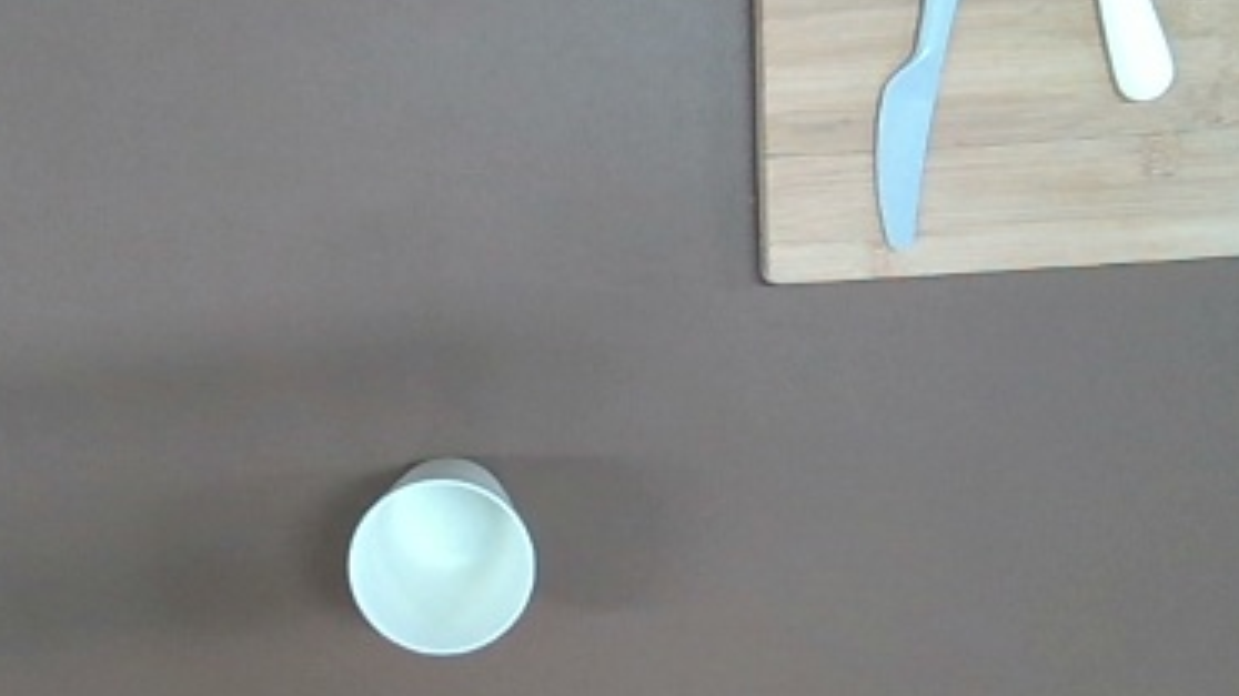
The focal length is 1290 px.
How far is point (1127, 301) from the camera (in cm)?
57.2
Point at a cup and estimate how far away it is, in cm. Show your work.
Location: (444, 557)
Edges: (377, 630), (509, 498)
Size in pixels = √((509 − 377)² + (630 − 498)²) = 187 px
Real size ≈ 8.1 cm
Depth = focal length × real size ÷ size in pixels = 1290 × 8.1 ÷ 187 = 55.9 cm
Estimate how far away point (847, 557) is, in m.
0.60
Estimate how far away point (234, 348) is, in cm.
59.8
